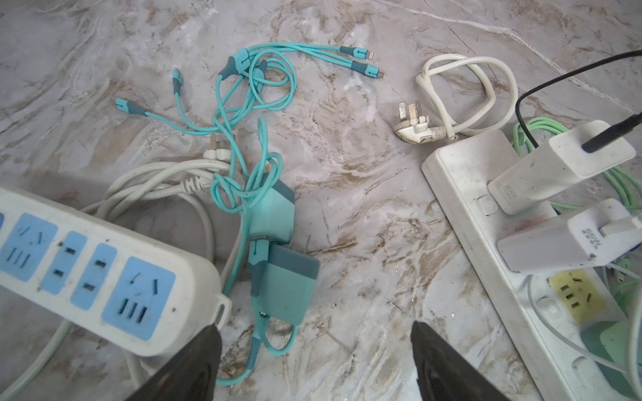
| the spot at pixel x=135, y=296 distance from the blue-faced strip at x=104, y=277 | 24 mm |
| the spot at pixel x=299, y=82–the spot at pixel x=333, y=296 distance | 215 mm |
| the blue-faced strip at x=104, y=277 range from camera | 128 mm |
| the spot at pixel x=195, y=275 distance from viewpoint | 125 mm |
| true distance the spot at pixel x=531, y=365 to the spot at pixel x=167, y=54 | 445 mm |
